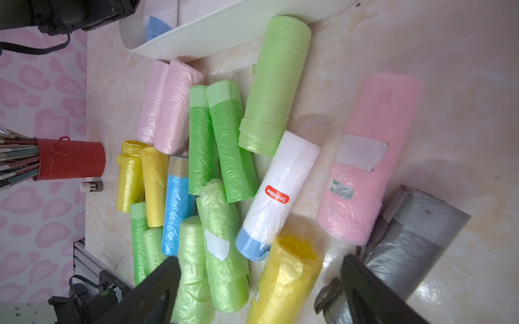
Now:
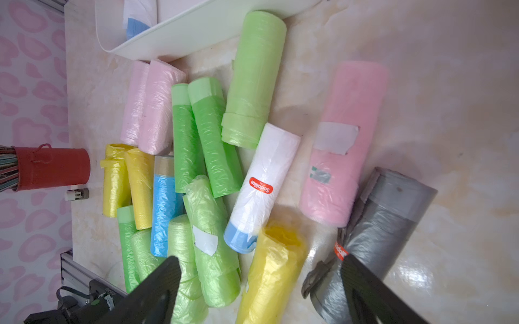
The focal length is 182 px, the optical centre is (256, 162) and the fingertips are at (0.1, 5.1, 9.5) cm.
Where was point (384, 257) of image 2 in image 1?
[407, 281]
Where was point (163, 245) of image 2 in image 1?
[174, 245]
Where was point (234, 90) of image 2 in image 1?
[253, 95]
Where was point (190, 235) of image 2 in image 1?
[201, 237]
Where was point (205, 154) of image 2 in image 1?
[221, 158]
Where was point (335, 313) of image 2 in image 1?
out of view
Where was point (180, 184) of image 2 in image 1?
[193, 186]
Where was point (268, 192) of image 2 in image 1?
[284, 202]
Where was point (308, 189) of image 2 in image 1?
[327, 203]
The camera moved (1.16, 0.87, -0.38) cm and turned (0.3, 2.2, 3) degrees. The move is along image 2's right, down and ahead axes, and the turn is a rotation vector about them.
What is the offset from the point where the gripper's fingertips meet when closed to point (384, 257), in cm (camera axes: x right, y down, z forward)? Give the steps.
Match in image 1: (407, 281)
Lens distortion: small
Corrected for the turn = (407, 281) rotated by (-0.3, -2.2, -3) degrees = (402, 271)
Shift in x = 402 − 384 = 18 px
Pixels from centre = 402 − 256 = 146 px
Depth = (focal length × move right − pixels from centre × move ahead) / shift = (182 × 1.16 − 146 × (-0.38)) / 18 = (211.12 − (-55.48)) / 18 = 266.6 / 18 = 14.8 cm
Right of the camera ≈ 10.4 cm
Down from the camera ≈ 7.2 cm
Offset = (right, down, depth) − fingertips = (10.4, 7.2, 14.8) − (0.1, 5.1, 9.5) = (10.3, 2.1, 5.3) cm
Is that point where the fingertips would close? no
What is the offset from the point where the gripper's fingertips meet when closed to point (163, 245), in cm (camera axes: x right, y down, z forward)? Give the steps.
Match in image 1: (174, 245)
Lens distortion: small
Corrected for the turn = (174, 245) rotated by (-0.3, -2.2, -3) degrees = (170, 252)
Shift in x = 170 − 163 = 7 px, too small to triangulate
Estimated depth ≈ 28.5 cm
Right of the camera ≈ -14.6 cm
Down from the camera ≈ 12.1 cm
Offset = (right, down, depth) − fingertips = (-14.6, 12.1, 28.5) − (0.1, 5.1, 9.5) = (-14.7, 7.0, 19.0) cm
Is that point where the fingertips would close? no
